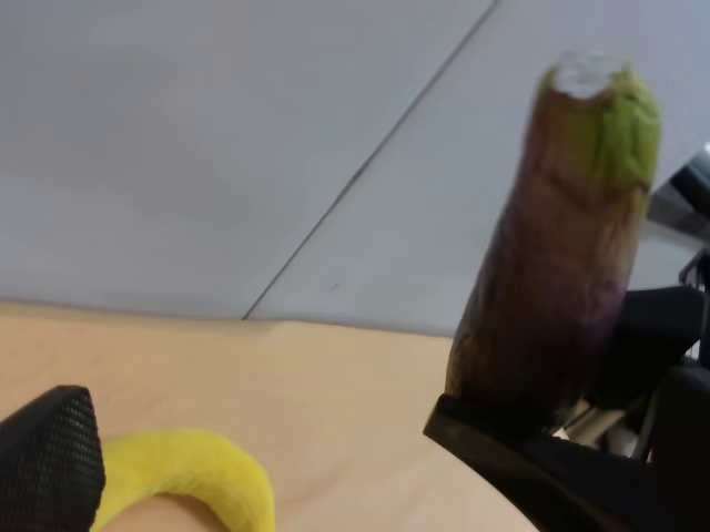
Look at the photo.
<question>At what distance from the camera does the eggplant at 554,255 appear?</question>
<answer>~16.1 centimetres</answer>
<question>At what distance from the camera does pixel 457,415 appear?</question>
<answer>~20.6 centimetres</answer>
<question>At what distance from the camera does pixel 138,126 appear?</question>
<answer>~45.2 centimetres</answer>
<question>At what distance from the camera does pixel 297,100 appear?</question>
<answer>~48.7 centimetres</answer>
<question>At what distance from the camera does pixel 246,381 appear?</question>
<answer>~61.1 centimetres</answer>
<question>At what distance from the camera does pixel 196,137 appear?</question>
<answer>~47.8 centimetres</answer>
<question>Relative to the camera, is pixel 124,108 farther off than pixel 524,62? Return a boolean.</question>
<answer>false</answer>
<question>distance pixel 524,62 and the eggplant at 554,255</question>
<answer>~42.8 centimetres</answer>
